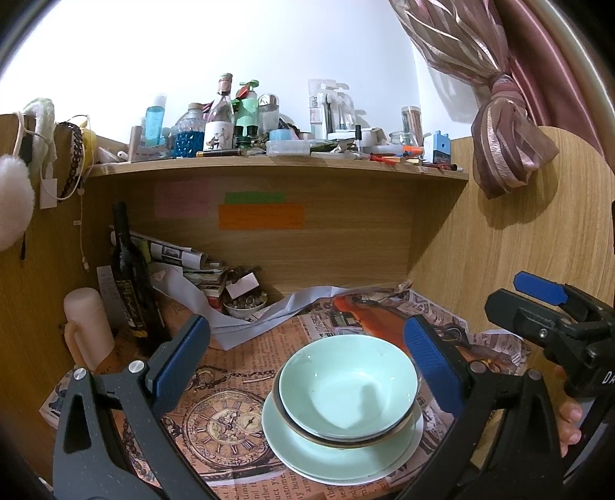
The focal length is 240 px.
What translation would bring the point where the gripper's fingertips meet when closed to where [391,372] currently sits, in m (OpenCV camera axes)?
(0.100, 0.112, 0.109)

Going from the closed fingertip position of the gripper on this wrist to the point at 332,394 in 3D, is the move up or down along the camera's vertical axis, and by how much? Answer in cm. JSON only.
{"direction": "down", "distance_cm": 14.2}

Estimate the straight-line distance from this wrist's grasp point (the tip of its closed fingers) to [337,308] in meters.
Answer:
0.48

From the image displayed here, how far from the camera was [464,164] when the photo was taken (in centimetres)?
40.5

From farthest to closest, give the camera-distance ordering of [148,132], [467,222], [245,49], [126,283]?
[245,49] → [467,222] → [148,132] → [126,283]

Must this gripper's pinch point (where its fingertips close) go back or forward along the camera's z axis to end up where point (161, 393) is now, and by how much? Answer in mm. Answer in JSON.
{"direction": "back", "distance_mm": 73}

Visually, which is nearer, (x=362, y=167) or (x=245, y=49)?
(x=362, y=167)

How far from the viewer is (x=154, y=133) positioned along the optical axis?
0.37 m

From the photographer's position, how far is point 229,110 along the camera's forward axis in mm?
345

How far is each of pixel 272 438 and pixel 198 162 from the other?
1.237 ft

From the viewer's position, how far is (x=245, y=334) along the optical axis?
0.45m

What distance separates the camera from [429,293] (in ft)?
1.81

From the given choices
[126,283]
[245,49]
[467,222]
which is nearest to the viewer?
[126,283]

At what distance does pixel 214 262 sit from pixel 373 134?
1.484ft

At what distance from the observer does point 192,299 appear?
423mm

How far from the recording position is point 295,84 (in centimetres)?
51.0

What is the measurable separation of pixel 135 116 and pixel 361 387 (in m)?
0.77

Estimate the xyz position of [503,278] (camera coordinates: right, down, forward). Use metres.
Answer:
(0.358, 0.055, 0.320)

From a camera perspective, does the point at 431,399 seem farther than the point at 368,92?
No

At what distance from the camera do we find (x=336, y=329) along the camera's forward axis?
0.49 meters

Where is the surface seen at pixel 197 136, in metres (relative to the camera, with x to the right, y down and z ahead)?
(-0.185, -0.189, 0.339)

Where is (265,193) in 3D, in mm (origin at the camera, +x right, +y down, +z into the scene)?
(-100, -130, 550)

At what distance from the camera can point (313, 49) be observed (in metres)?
0.49

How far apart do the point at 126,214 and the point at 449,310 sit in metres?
0.69

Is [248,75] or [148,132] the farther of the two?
[248,75]

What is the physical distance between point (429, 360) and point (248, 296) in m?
0.48

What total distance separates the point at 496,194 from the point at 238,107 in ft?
1.72
